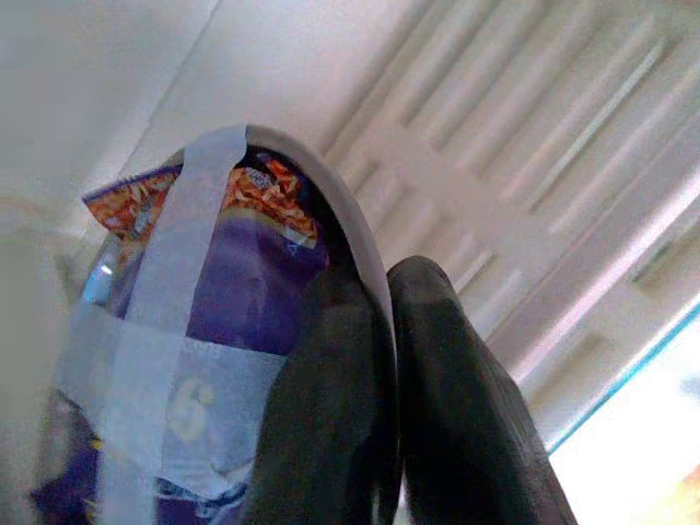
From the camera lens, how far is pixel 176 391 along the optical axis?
9.4 cm

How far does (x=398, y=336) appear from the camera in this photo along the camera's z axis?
0.073 metres

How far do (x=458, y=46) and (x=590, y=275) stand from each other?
0.167m

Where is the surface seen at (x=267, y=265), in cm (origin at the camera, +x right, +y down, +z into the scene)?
(-1.9, 0.1, 10.2)

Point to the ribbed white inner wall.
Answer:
(514, 175)

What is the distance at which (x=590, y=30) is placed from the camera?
0.234 meters

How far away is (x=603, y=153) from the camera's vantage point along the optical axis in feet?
0.710

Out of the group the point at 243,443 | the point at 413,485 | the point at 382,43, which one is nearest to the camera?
the point at 413,485

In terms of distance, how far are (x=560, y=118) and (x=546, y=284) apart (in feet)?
0.300

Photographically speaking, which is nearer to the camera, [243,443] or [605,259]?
[243,443]

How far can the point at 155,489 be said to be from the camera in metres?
0.093

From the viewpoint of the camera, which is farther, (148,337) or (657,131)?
(657,131)

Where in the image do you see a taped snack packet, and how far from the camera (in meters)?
[208, 361], 0.094 meters

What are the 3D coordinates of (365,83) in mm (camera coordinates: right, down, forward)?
(14, -130, 323)

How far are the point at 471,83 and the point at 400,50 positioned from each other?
6.6cm

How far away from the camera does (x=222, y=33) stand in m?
0.239

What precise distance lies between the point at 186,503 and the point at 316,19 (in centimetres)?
26.7

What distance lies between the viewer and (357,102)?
326 millimetres

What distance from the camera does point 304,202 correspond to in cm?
11.0
